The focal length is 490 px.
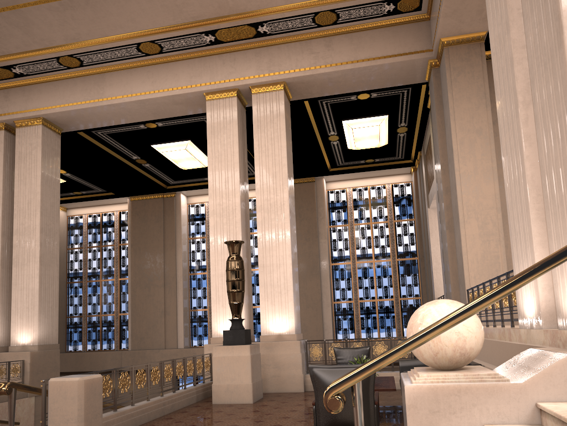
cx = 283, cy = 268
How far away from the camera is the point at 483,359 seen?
595 centimetres

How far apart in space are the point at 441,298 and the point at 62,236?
14.4 metres

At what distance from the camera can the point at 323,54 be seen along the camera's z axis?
10.0 m

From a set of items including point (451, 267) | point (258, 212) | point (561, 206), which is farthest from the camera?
point (258, 212)

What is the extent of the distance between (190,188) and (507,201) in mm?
14309

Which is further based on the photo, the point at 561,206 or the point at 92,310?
the point at 92,310

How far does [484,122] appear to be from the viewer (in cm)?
867

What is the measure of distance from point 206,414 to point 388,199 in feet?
38.6

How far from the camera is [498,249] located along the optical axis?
8.38m

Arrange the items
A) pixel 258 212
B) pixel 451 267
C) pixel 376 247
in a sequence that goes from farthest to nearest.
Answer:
1. pixel 376 247
2. pixel 258 212
3. pixel 451 267

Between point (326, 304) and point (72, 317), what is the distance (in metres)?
9.96

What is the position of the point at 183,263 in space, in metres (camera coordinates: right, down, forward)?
(-3.63, -0.19, 17.72)

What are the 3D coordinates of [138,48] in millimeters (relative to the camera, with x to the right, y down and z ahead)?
(-3074, -4675, 10358)

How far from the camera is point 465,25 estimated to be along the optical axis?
338 inches

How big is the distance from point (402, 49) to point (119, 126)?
690 cm

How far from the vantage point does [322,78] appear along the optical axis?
10.2 metres

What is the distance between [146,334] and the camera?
57.4ft

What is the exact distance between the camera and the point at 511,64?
4.17m

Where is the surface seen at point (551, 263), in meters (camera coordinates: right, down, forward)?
(1.25, -0.02, 2.28)

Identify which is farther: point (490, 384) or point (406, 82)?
point (406, 82)

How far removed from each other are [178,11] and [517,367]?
903 cm

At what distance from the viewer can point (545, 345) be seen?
3.71 meters

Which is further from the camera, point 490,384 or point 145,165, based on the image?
point 145,165
